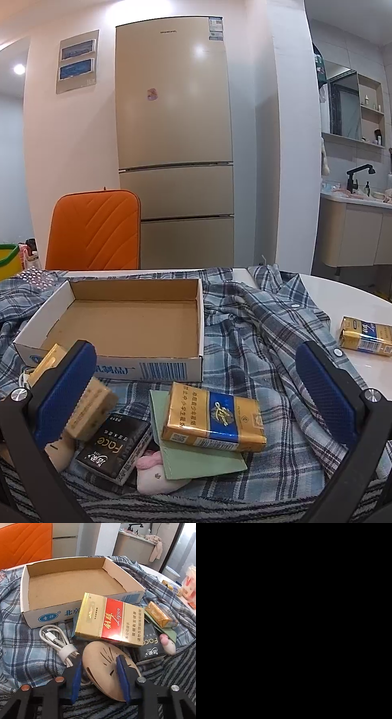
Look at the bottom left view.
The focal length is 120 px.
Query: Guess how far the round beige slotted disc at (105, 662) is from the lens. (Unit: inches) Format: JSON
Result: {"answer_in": 4.3}
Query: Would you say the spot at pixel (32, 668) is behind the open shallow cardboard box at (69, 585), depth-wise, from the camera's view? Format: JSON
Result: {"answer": false}
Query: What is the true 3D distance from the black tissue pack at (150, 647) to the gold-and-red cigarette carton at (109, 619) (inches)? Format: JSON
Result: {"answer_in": 3.1}
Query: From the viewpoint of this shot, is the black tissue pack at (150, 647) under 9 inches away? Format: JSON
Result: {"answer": true}
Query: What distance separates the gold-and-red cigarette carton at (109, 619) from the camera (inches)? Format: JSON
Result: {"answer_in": 5.3}
